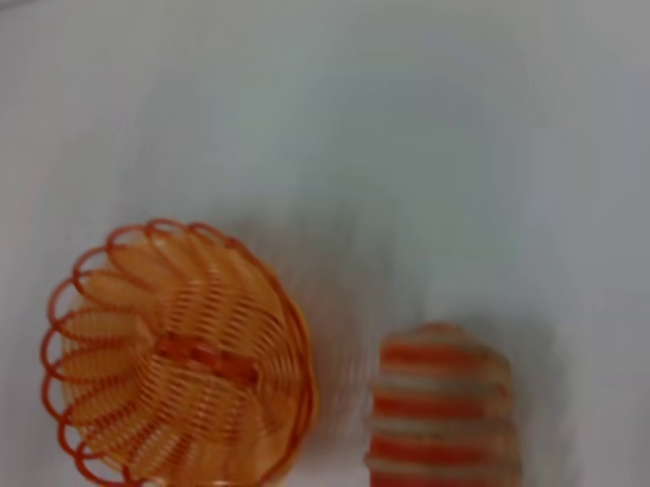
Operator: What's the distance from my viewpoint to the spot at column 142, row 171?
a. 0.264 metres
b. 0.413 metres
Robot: b
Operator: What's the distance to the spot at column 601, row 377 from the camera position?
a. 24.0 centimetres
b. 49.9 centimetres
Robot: a
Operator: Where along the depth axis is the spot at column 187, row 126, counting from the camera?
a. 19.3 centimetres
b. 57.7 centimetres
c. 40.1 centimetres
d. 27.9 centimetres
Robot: c
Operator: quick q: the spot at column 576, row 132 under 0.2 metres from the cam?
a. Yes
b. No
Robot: b
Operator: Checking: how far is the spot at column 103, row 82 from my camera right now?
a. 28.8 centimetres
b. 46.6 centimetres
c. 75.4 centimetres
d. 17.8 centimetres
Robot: b
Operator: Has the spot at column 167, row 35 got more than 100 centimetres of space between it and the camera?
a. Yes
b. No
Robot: b
